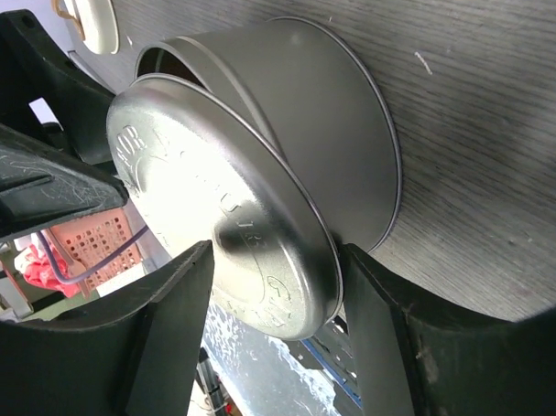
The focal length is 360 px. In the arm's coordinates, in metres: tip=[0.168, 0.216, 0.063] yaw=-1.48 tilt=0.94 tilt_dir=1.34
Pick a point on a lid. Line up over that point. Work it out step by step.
Lid: at (203, 178)
Going straight down, the gripper lands at: (275, 249)
Gap right in the picture ~ -0.018 m
Gap up in the picture ~ 0.032 m
Picture right, in the arm's axes = (cos(yaw), sin(yaw)) = (cos(-1.48), sin(-1.48)) = (0.091, -0.996)
Picture up, in the arm's axes = (-sin(yaw), cos(yaw)) = (0.996, 0.091)
Move = gap right * picture right + gap up * picture up = -0.018 * (0.091, -0.996) + 0.032 * (0.996, 0.091) = (0.030, 0.021) m
New position = tip + move = (0.168, 0.216) + (0.030, 0.021) = (0.198, 0.237) m
Length of the move = sqrt(0.030**2 + 0.021**2) = 0.037 m
Lined up before the move (within 0.02 m)? 0.037 >= 0.02, so no
